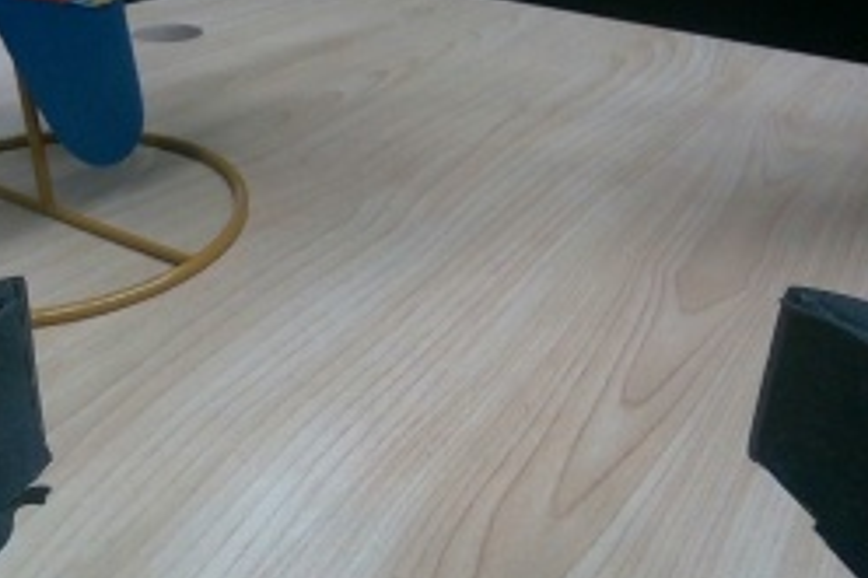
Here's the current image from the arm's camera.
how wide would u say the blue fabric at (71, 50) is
3.9 centimetres
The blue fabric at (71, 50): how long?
6.7 centimetres
